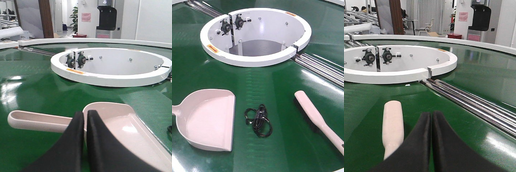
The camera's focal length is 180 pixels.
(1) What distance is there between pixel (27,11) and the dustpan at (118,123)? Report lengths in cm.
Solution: 201.8 centimeters.
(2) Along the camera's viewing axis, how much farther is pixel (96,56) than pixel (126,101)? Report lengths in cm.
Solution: 64.0 centimeters.
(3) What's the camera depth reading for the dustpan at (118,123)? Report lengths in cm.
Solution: 42.9 centimeters.
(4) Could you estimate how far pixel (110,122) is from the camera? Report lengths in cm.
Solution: 43.1 centimeters.
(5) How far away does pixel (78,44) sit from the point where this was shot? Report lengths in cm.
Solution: 158.0 centimeters.
